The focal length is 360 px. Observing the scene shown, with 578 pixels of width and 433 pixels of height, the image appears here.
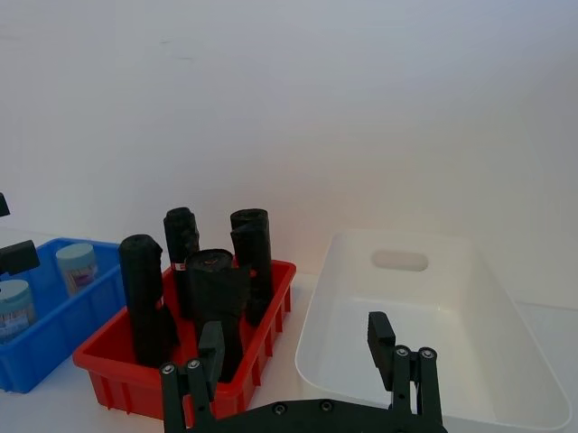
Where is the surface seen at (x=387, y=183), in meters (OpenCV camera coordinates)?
(0.148, -0.049, 0.526)

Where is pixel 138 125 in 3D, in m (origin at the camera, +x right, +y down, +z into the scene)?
(-0.255, -0.155, 0.604)

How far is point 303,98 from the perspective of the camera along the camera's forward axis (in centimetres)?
50.7

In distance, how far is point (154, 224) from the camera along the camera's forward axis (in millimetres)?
691

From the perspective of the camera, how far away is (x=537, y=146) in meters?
0.45

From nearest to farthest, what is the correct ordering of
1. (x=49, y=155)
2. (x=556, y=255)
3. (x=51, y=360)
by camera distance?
(x=51, y=360) → (x=556, y=255) → (x=49, y=155)

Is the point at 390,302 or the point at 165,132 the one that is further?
the point at 165,132

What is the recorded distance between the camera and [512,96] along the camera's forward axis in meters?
0.43

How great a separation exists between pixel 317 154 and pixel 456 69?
0.21 m

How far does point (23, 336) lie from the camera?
37.5 centimetres

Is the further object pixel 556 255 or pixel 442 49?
pixel 556 255

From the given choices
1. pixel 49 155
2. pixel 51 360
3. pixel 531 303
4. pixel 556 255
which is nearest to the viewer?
pixel 51 360

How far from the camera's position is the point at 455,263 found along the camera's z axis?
48.8 cm

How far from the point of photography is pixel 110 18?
53.6cm

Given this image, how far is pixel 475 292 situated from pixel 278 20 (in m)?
0.44

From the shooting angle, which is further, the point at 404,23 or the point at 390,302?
the point at 390,302

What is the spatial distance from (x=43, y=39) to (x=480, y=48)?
0.66 meters

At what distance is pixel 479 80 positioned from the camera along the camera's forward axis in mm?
436

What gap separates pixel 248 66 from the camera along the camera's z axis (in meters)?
0.51

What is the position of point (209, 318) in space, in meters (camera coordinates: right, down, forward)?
(-0.075, 0.098, 0.340)

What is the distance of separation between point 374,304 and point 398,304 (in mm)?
36

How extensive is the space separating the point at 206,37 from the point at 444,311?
0.52m

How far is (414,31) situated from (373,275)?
333 millimetres
